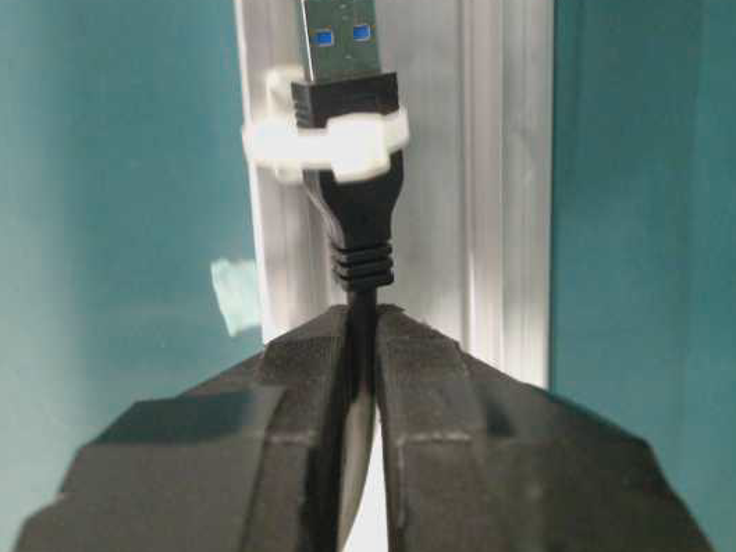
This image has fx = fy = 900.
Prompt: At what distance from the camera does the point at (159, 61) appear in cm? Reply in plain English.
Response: The point at (159, 61) sits about 19 cm away.

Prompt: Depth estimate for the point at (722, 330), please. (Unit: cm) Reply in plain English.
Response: 22 cm from the camera.

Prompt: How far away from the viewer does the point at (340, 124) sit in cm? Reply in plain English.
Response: The camera is 15 cm from the point at (340, 124).

